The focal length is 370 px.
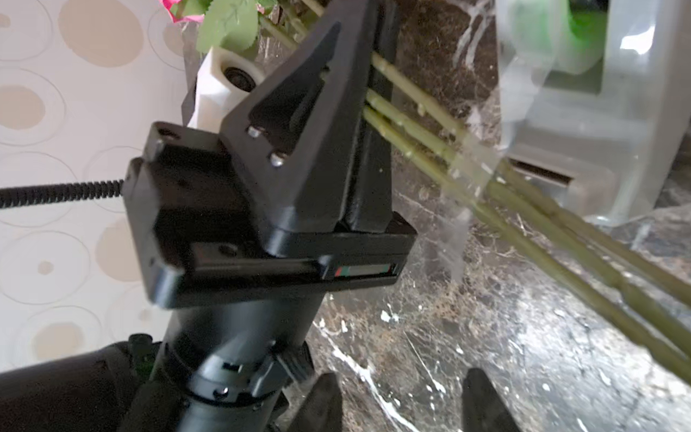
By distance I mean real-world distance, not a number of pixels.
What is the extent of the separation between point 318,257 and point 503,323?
107 millimetres

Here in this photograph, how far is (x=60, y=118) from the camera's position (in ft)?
2.039

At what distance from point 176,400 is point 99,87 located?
0.639 metres

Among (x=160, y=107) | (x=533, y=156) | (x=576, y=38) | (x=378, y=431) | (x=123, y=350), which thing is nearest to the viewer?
(x=576, y=38)

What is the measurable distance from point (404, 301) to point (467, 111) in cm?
12.4

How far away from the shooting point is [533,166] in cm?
11.5

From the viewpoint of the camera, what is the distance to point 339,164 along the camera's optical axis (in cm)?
12.2

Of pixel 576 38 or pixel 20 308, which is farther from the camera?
pixel 20 308

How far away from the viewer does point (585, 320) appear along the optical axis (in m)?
0.142

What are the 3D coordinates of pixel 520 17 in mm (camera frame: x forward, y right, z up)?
(89, 47, 50)

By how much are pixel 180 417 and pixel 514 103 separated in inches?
6.54

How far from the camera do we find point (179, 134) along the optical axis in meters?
0.145

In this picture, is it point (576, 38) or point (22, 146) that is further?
point (22, 146)

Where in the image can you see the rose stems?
(530, 208)

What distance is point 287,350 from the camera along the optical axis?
0.153 meters

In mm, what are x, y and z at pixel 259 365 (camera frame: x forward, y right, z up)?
(154, -32, -53)

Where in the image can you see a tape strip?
[467, 174]

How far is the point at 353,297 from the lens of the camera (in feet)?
0.975

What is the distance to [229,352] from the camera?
0.148 meters
